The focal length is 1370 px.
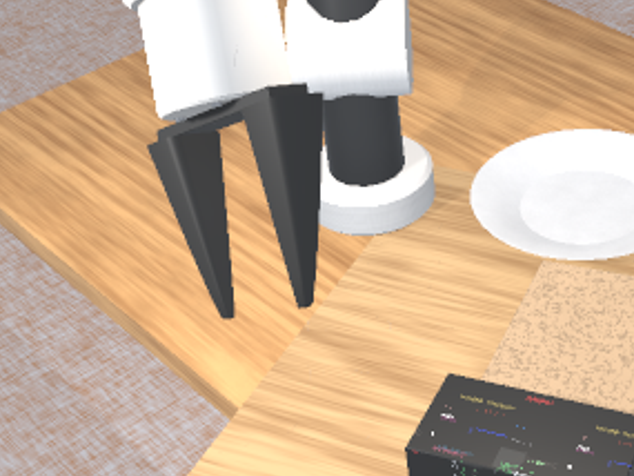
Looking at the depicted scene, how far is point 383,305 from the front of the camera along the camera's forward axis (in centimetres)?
101.0

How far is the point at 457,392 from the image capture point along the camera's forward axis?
2.659 feet

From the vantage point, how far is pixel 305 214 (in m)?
0.57

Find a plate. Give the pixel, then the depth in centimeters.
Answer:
(583,194), 108.1 centimeters

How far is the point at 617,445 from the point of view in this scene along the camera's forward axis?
29.85 inches

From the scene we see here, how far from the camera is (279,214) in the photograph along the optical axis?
0.58 metres

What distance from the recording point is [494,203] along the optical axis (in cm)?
107.2
